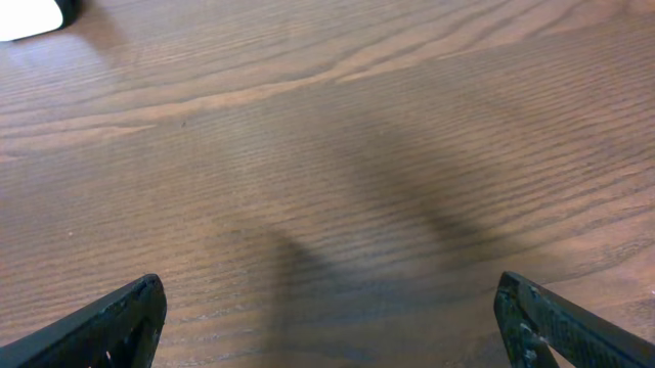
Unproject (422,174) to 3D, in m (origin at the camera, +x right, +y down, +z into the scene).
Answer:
(0.057, -0.005, 0.192)

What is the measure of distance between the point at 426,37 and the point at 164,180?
22.3 cm

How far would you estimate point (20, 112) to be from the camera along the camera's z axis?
0.927ft

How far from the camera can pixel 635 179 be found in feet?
0.566

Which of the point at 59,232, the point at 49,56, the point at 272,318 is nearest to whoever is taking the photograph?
the point at 272,318

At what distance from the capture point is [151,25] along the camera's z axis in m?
0.336

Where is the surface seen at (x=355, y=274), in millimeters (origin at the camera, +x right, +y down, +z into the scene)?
(16, 46, 166)

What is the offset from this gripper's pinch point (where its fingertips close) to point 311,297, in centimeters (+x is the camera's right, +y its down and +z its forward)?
(-0.6, 2.2, 6.8)

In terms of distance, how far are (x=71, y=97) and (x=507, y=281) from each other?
13.70 inches

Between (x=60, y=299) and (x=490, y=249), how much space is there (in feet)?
0.754

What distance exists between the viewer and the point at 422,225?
175 millimetres

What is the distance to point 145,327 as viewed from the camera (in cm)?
8.7

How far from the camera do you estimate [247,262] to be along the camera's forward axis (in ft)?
0.583

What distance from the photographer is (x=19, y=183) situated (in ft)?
0.771

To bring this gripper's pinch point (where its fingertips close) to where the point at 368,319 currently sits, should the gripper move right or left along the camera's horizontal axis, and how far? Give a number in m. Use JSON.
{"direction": "right", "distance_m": 0.021}

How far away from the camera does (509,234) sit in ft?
0.544

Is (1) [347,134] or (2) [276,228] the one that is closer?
(2) [276,228]

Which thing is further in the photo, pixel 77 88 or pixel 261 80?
pixel 77 88

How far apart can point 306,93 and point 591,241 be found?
191mm

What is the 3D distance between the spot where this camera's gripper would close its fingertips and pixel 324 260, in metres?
0.078

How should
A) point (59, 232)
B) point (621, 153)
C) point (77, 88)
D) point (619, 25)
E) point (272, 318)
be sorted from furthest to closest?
point (77, 88) → point (619, 25) → point (59, 232) → point (621, 153) → point (272, 318)

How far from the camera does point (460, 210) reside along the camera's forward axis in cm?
17.7

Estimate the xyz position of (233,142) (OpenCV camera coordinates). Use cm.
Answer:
(-6.2, -2.7, 22.8)

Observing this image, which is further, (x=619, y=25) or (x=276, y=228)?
(x=619, y=25)

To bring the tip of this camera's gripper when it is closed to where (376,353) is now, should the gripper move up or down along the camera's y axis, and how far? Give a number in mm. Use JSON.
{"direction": "down", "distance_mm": 41}

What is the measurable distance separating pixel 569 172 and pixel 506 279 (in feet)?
0.412

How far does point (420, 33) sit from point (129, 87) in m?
0.247
